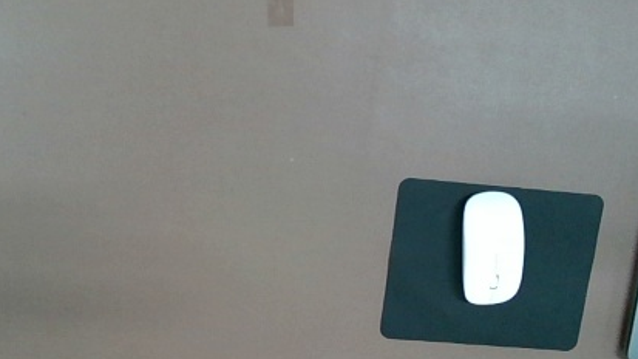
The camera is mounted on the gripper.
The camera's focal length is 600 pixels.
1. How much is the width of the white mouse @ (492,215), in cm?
About 5.9cm.
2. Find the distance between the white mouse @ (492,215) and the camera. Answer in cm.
Depth: 56.5cm.
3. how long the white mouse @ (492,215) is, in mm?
I'd guess 107mm.
